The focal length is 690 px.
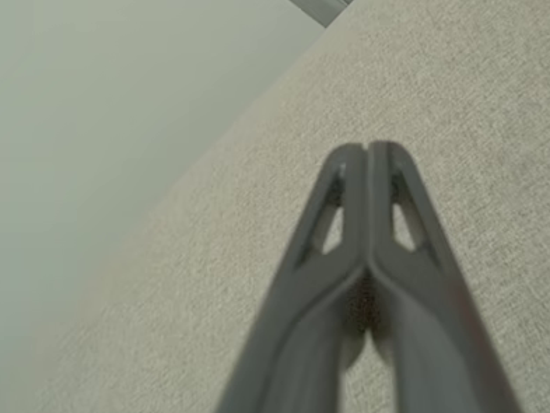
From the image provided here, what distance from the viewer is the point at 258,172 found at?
442 mm

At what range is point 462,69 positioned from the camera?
30.9 cm

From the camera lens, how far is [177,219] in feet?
1.732

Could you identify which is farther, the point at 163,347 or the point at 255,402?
the point at 163,347

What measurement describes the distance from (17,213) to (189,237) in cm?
64.5

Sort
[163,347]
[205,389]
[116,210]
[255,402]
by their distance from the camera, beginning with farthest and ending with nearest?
[116,210] > [163,347] > [205,389] > [255,402]

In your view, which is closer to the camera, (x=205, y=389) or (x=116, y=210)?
(x=205, y=389)

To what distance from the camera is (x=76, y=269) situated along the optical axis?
1.117 m

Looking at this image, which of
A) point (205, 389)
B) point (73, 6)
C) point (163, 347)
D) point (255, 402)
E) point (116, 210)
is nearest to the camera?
point (255, 402)

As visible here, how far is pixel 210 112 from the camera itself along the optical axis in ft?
3.025

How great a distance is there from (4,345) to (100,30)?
62.7cm

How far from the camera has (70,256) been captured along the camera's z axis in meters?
1.102

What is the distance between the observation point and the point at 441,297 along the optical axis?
0.243 ft

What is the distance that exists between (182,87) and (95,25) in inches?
5.17

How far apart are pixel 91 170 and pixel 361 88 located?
682 millimetres

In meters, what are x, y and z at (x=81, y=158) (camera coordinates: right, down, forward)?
(-0.264, -0.068, 0.978)

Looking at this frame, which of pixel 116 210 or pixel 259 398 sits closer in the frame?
pixel 259 398

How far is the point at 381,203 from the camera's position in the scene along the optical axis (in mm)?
89

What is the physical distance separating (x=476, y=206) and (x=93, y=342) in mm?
356

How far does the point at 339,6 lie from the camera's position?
812mm

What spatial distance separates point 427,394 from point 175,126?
894mm

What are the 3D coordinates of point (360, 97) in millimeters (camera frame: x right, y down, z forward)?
(47, -60, 377)

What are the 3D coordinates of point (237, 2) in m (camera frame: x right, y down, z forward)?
(-0.046, -0.247, 0.820)
